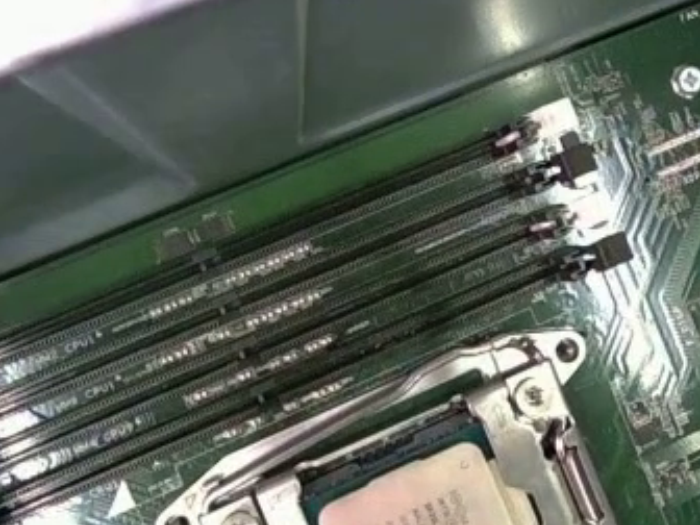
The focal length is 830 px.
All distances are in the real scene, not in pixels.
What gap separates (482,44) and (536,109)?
0.049 m

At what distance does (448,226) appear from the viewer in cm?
18.4

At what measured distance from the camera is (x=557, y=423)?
18.3 centimetres

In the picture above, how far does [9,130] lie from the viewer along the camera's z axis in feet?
0.310

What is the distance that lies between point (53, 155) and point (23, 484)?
9.6 cm

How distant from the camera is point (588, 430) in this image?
0.189 m

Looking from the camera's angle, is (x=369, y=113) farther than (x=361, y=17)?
Yes

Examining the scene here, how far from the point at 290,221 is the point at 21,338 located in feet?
0.202

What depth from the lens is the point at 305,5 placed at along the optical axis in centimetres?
8.3

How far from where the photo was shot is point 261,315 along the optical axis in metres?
0.183

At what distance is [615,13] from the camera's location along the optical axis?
0.555ft

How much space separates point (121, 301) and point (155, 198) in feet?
0.080

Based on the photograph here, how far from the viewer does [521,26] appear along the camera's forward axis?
13.9 centimetres

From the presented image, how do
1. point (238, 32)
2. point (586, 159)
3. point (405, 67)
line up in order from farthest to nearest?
point (586, 159), point (405, 67), point (238, 32)

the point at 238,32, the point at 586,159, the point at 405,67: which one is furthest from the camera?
the point at 586,159

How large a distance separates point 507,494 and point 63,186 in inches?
4.43

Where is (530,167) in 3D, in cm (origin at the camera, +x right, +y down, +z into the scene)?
(4.0, -2.1, 18.0)

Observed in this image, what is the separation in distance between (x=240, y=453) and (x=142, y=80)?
0.111 meters

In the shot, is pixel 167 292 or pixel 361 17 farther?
pixel 167 292

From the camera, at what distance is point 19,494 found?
180 millimetres

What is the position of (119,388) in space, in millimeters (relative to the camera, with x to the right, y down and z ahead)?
(-49, 27, 181)

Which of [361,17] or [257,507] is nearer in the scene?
[361,17]

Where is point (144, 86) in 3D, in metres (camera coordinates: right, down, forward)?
(-0.022, -0.019, 0.093)
